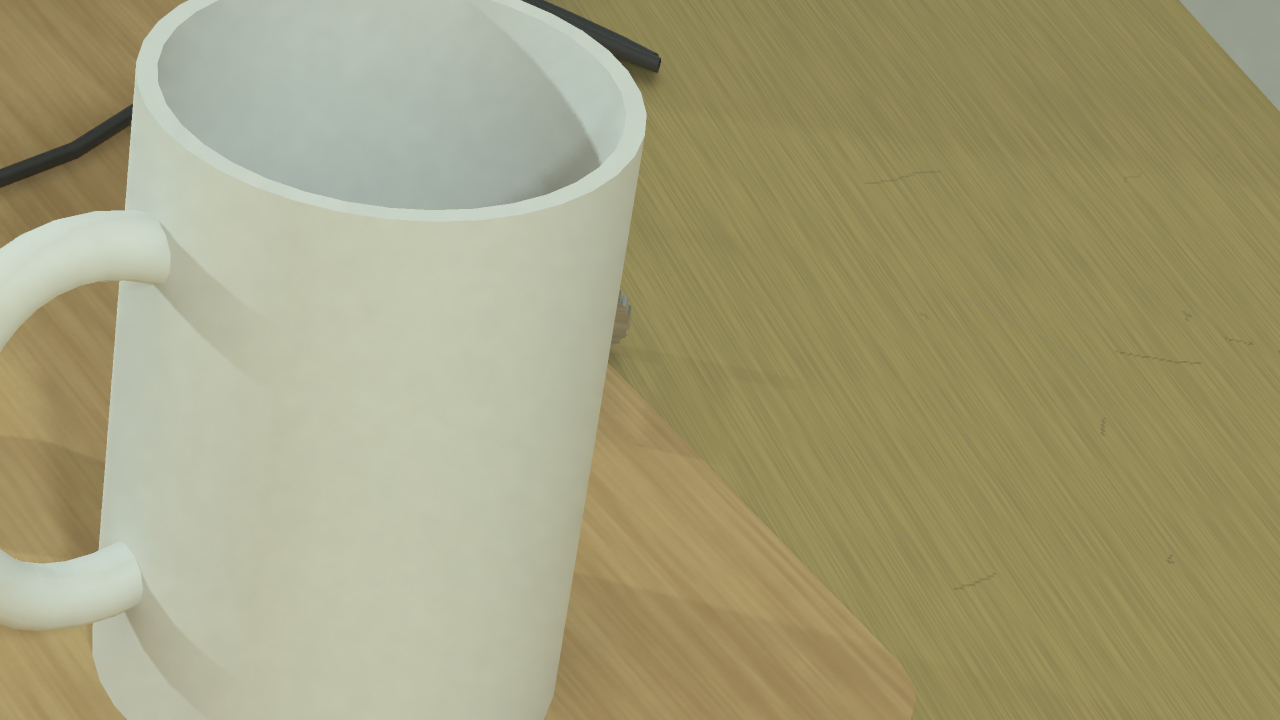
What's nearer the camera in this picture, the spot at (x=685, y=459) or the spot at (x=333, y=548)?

The spot at (x=333, y=548)

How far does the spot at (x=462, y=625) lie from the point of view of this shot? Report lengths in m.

0.544 m

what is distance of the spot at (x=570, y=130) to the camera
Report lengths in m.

0.557 m

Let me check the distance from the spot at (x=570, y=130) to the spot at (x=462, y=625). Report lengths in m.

0.076 m

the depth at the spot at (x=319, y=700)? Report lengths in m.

0.545 m

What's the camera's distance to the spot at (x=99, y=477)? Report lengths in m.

0.616 m

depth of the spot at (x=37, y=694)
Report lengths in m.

0.566 m

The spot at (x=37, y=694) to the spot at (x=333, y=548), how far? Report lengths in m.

0.065 m

